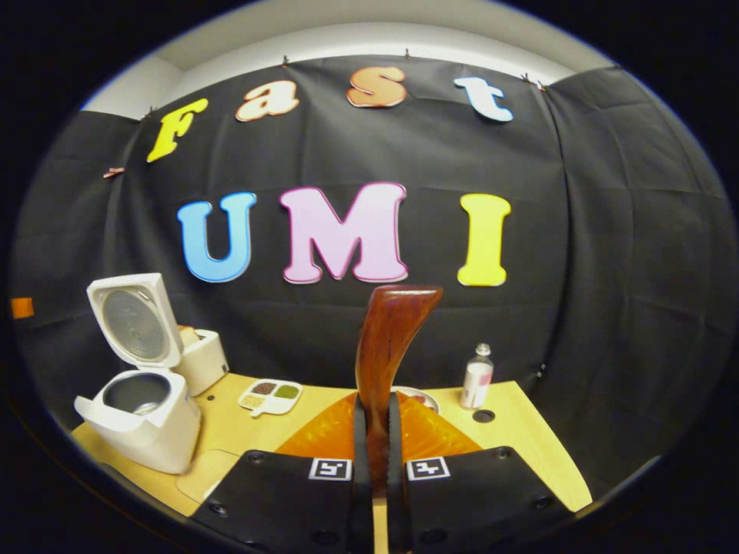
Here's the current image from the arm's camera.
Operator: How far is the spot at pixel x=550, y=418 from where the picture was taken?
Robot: about 61.7 centimetres
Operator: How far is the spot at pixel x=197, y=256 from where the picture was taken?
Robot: about 70.6 centimetres
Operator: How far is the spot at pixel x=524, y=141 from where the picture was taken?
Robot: about 61.9 centimetres
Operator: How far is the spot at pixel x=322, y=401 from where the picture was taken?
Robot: about 56.3 centimetres
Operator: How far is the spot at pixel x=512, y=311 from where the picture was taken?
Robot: about 69.1 centimetres
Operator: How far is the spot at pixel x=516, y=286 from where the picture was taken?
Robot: about 68.1 centimetres
